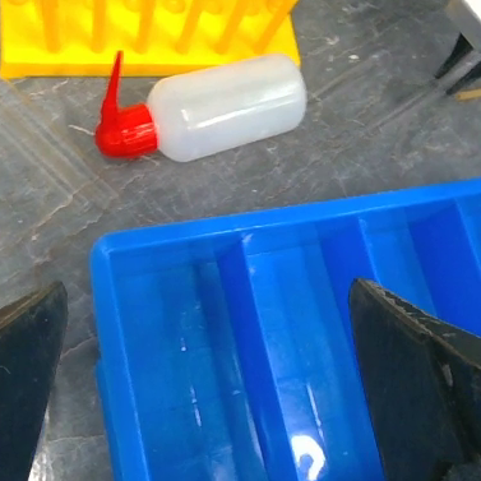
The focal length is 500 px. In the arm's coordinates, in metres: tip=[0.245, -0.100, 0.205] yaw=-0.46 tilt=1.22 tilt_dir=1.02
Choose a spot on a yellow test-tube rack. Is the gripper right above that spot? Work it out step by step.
Yellow test-tube rack: pixel (229, 22)
Going straight down, the gripper lands at: (142, 350)
Error right in the picture ~ 0.050 m
Error up in the picture ~ 0.232 m
Picture right, in the arm's axes = (cos(yaw), sin(yaw)) = (cos(-0.46), sin(-0.46)) = (0.896, -0.444)
Picture up, in the arm's axes = (-sin(yaw), cos(yaw)) = (0.444, 0.896)
Move = error right * picture right + error up * picture up = 0.050 * (0.896, -0.444) + 0.232 * (0.444, 0.896) = (0.148, 0.186) m
Target = tip + move = (0.245, -0.100) + (0.148, 0.186) = (0.393, 0.086) m
Length of the move = sqrt(0.148**2 + 0.186**2) = 0.238 m
Lined up (within 0.02 m)? 0.238 >= 0.02, so no
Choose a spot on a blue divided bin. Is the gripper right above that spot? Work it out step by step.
Blue divided bin: pixel (232, 393)
Going straight down, the gripper lands at: (142, 350)
Error right in the picture ~ 0.062 m
Error up in the picture ~ -0.028 m
Picture right, in the arm's axes = (cos(yaw), sin(yaw)) = (cos(-0.46), sin(-0.46)) = (0.896, -0.444)
Picture up, in the arm's axes = (-sin(yaw), cos(yaw)) = (0.444, 0.896)
Move = error right * picture right + error up * picture up = 0.062 * (0.896, -0.444) + (-0.028) * (0.444, 0.896) = (0.043, -0.053) m
Target = tip + move = (0.245, -0.100) + (0.043, -0.053) = (0.288, -0.153) m
Length of the move = sqrt(0.043**2 + (-0.053)**2) = 0.068 m
Lined up (within 0.02 m)? 0.068 >= 0.02, so no
